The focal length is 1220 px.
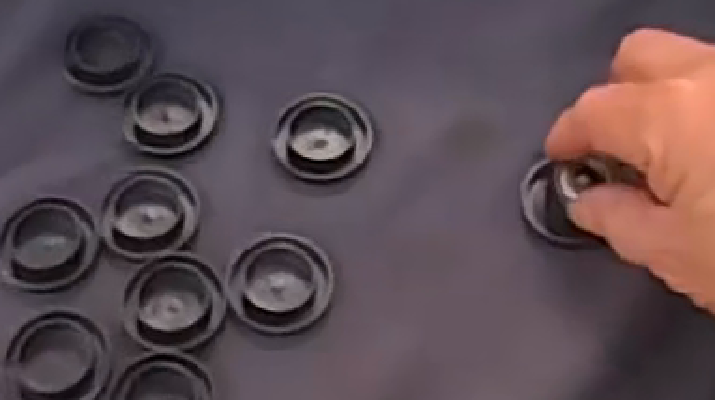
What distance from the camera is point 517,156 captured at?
424 millimetres

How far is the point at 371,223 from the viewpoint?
1.357 ft

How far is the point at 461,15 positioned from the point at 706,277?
15.8 cm

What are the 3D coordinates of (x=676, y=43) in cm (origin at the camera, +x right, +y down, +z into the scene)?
(9.6, -4.7, 37.0)

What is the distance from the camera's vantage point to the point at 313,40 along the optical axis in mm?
449

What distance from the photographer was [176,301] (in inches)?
15.52

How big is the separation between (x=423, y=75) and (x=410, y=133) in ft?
0.089

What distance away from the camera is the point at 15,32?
447 millimetres

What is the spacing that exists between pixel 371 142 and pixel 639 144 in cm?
11.2

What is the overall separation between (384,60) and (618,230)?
0.383ft

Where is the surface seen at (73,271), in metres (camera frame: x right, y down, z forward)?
(-0.093, 0.024, 0.401)

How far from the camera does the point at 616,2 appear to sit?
0.462 meters

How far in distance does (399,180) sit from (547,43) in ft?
0.269

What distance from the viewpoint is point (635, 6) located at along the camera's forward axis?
461 mm

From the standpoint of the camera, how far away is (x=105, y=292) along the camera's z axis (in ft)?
1.298

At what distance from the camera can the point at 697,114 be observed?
0.328 meters

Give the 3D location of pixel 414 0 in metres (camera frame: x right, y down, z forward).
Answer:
(0.022, -0.076, 0.463)
